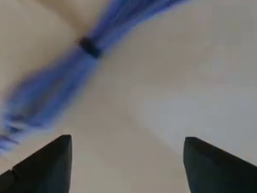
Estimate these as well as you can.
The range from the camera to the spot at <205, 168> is 8.9 cm.
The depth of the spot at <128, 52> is 14.9 cm.
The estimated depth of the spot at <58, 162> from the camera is 8.2 cm.
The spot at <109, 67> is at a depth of 15.1 cm.
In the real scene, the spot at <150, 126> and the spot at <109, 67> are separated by 4.2 cm, point to point.
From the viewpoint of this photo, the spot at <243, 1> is 14.4 cm away.
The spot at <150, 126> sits 16.2 cm from the camera.
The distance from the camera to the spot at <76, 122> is 15.9 cm.
